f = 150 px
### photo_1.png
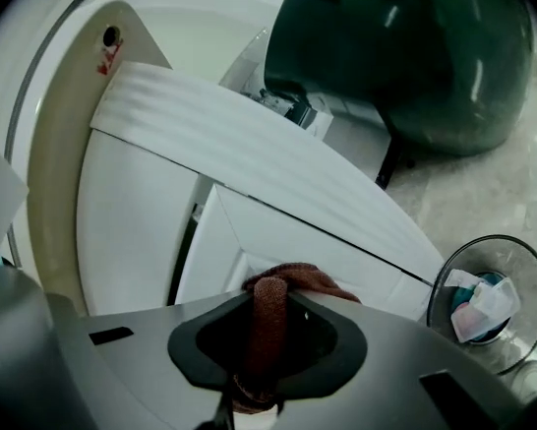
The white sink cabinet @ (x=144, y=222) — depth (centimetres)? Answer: around 7.4 cm
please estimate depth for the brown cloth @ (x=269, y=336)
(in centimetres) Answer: around 7.3 cm
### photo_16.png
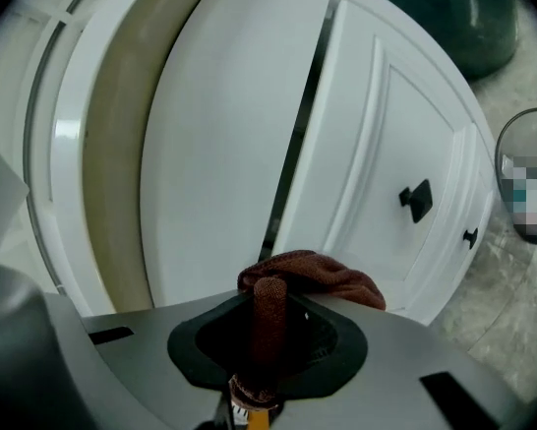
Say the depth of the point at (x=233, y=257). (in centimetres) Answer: around 9.8 cm
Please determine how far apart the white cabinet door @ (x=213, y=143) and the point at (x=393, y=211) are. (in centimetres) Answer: around 13.6 cm
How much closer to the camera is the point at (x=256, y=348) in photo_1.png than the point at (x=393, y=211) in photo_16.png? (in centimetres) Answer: 2.7 cm
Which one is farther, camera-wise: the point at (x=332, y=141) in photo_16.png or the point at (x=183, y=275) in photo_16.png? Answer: the point at (x=183, y=275) in photo_16.png
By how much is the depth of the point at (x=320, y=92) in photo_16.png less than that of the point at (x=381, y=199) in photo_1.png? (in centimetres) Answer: 3.4 cm
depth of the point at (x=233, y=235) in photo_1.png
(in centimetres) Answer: around 8.6 cm
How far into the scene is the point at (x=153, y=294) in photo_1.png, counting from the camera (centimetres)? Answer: around 8.5 cm
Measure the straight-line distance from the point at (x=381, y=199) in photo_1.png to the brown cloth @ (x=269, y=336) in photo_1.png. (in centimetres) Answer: around 12.5 cm
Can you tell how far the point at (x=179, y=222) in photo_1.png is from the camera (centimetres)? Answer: around 7.8 cm
